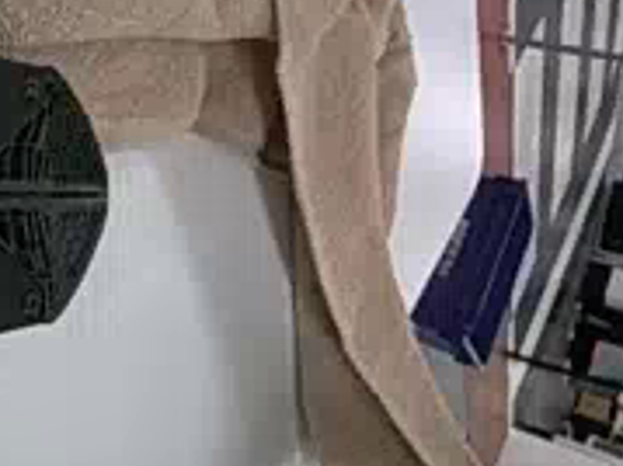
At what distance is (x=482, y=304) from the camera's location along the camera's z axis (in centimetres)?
229.4

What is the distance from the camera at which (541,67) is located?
14.514 ft

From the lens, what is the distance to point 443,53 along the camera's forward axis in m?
0.625

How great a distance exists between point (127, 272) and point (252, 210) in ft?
0.339

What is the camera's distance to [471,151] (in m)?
0.761

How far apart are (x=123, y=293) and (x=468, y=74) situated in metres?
0.430

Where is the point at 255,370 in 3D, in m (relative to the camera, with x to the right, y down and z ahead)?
(-0.037, 0.092, 0.519)

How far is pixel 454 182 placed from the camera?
0.736 m

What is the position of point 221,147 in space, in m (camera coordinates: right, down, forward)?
(-0.049, -0.048, 0.421)

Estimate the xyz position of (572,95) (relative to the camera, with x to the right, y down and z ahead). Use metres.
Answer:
(1.958, -1.031, 5.487)

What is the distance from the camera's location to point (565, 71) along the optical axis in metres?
5.037

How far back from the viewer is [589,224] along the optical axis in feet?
26.820

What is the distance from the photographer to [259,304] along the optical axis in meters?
0.501

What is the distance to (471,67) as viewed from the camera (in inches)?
27.31
